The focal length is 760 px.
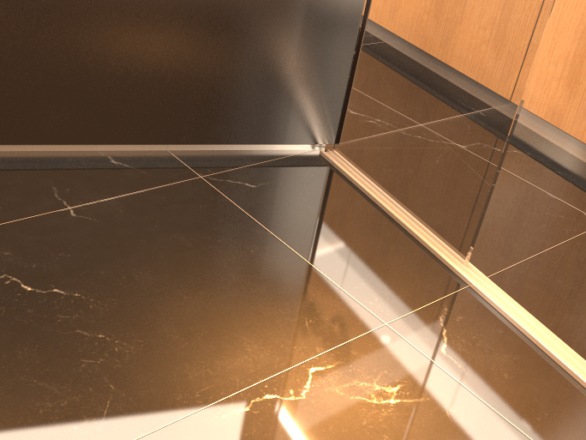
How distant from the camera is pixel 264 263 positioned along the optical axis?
2.51m

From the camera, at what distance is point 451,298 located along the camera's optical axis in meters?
2.52

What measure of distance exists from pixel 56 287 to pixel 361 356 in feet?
3.00

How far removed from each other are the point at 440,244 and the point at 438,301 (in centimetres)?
33

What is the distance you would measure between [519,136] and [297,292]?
1936mm

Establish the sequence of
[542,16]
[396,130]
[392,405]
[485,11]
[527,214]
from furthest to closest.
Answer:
[527,214] > [396,130] > [485,11] > [542,16] > [392,405]

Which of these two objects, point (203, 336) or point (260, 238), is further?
point (260, 238)

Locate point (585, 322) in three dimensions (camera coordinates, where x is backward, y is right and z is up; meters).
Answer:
(-2.53, 0.96, -0.34)

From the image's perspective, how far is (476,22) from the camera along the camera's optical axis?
2.47 m

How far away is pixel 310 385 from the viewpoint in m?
2.05

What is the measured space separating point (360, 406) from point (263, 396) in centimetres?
26

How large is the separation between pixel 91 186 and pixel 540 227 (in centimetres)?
175

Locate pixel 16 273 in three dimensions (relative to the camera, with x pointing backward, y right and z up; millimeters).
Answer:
(-2243, -824, -158)

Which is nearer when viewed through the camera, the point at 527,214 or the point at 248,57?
the point at 248,57

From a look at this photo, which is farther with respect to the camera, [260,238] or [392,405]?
[260,238]

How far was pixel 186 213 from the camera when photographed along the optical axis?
2692 millimetres

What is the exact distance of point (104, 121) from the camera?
2.86 metres

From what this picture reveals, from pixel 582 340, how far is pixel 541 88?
1726 mm

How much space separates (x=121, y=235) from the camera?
251cm

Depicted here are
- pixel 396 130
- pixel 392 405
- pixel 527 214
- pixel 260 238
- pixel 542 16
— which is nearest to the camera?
pixel 392 405

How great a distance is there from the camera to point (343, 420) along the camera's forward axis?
1965mm

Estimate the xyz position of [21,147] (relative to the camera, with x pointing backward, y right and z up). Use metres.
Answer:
(-2.87, -1.03, 0.28)

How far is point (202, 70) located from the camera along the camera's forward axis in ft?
9.46
